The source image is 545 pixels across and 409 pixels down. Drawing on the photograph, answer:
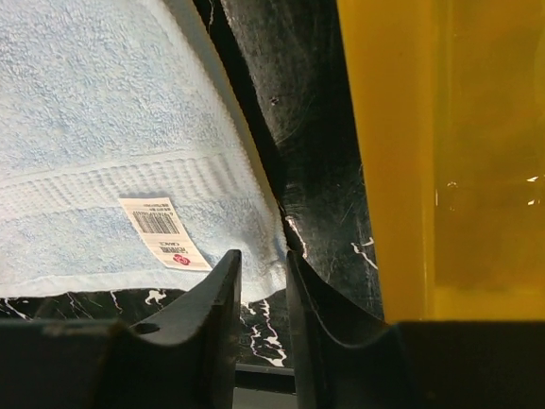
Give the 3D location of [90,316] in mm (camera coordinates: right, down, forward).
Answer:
(-140, 86, 278)

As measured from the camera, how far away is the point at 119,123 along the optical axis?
5.66 inches

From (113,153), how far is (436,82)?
0.125 m

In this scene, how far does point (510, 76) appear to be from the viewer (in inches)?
4.17

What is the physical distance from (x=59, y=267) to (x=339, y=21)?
0.691 ft

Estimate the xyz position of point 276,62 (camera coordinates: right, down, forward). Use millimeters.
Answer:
(1, -46, 120)

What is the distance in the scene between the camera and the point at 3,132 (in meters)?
0.162

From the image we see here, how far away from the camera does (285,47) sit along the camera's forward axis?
0.117 m

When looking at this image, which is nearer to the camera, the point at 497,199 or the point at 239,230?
the point at 497,199

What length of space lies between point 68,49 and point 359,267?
148 millimetres

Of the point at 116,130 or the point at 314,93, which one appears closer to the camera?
the point at 314,93

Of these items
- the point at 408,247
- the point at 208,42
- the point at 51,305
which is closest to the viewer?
the point at 408,247

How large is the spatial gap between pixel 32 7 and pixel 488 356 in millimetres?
156

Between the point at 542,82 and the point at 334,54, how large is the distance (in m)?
0.059

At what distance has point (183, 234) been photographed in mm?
174

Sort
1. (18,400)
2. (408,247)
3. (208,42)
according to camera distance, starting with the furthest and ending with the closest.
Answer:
(208,42), (408,247), (18,400)

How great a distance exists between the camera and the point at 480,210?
136mm

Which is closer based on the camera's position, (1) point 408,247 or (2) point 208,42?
(1) point 408,247

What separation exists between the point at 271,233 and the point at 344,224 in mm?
32

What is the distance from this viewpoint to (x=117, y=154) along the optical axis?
15.4 cm

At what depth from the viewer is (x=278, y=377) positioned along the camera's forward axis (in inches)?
10.72

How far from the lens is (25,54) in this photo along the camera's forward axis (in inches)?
5.28

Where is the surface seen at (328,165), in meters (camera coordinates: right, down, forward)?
(0.021, -0.015, 0.141)
